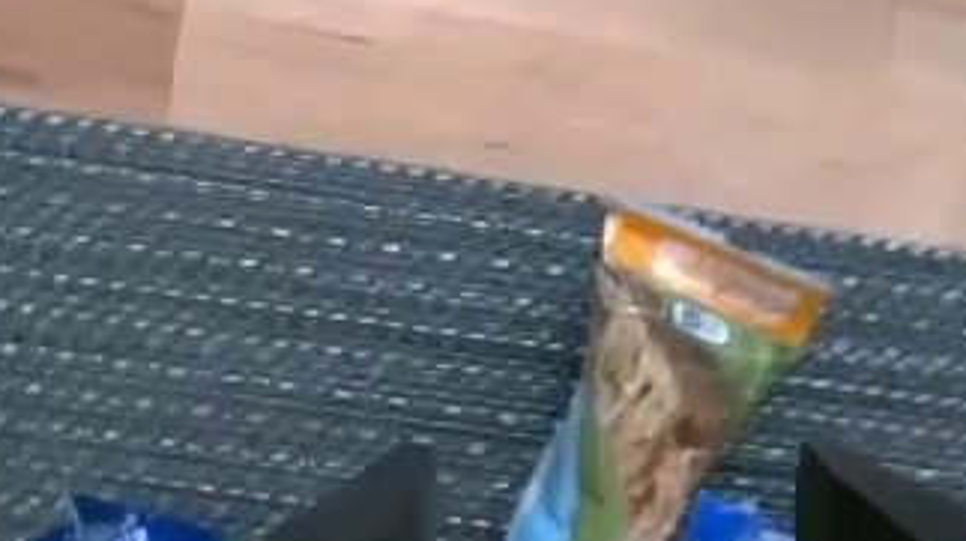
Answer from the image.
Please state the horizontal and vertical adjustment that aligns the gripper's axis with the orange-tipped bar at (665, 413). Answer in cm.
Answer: right: 1.6, down: 2.6
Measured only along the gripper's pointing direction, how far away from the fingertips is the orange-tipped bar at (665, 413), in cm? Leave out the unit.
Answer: 6.8
